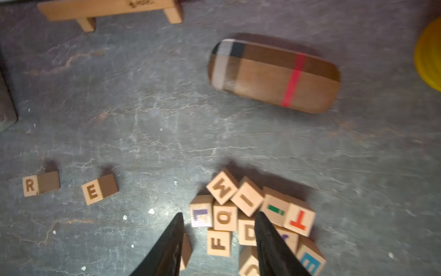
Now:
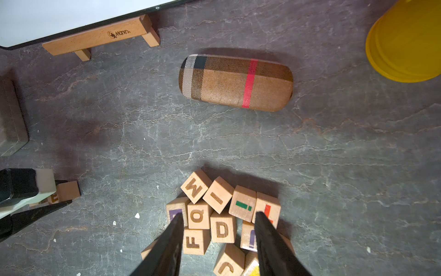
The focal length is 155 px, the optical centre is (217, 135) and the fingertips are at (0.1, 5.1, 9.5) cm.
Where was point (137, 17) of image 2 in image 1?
out of view
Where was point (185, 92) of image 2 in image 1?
[215, 82]
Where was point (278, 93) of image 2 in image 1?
[324, 93]
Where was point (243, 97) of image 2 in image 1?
[284, 95]
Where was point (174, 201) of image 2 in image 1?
[197, 200]
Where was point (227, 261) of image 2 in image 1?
[255, 263]
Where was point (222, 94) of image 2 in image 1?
[260, 89]
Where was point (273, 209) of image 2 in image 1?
[307, 215]
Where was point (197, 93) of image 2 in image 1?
[230, 84]
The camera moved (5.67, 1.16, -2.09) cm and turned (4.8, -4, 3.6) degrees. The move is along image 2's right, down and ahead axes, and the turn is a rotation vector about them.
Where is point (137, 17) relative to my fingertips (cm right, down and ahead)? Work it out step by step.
In image 1: out of view, so can't triangulate
Depth by eye ≈ 22.1 cm
Right of the camera ≈ -11.4 cm
Down from the camera ≈ -15.7 cm
From the fingertips = (right, down, depth) − fingertips = (-11.4, -15.7, 22.1) − (0.1, 5.1, 9.5) = (-11.5, -20.8, 12.6) cm
Is that point where the fingertips would close? no
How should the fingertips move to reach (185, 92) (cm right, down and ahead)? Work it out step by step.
In image 1: (215, 82)
Lens distortion: small
Corrected for the turn = (215, 82) rotated by (-4.8, 4, -3.6) degrees = (223, 96)
Parallax in x = 223 − 185 = 38 px
Pixels from centre = 223 − 217 = 6 px
Depth = (focal length × move right − pixels from centre × move ahead) ÷ parallax = (155 × 5.67 − 6 × (-2.09)) ÷ 38 = (878.85 − (-12.54)) ÷ 38 = 891.39 ÷ 38 = 23.5 cm
Right of the camera ≈ -4.9 cm
Down from the camera ≈ -6.0 cm
From the fingertips = (right, down, depth) − fingertips = (-4.9, -6.0, 23.5) − (0.1, 5.1, 9.5) = (-5.0, -11.1, 14.0) cm
Is that point where the fingertips would close? no
